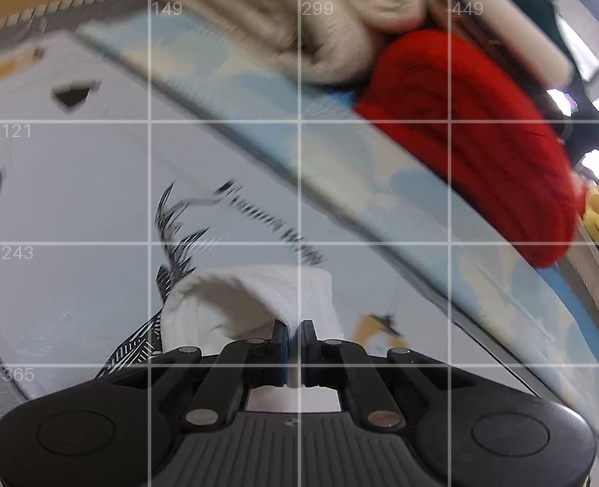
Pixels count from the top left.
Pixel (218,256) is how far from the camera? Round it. ~25 centimetres
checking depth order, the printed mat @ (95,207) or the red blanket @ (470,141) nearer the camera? the printed mat
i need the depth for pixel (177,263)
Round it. ~23 centimetres
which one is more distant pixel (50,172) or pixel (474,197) pixel (474,197)
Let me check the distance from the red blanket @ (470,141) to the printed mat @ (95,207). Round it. ~58 centimetres
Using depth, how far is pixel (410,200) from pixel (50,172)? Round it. ~44 centimetres
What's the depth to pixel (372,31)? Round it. ~46 centimetres
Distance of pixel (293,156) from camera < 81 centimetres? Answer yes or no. yes
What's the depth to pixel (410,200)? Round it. ~42 centimetres
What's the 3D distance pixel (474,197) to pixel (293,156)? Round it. ~39 centimetres
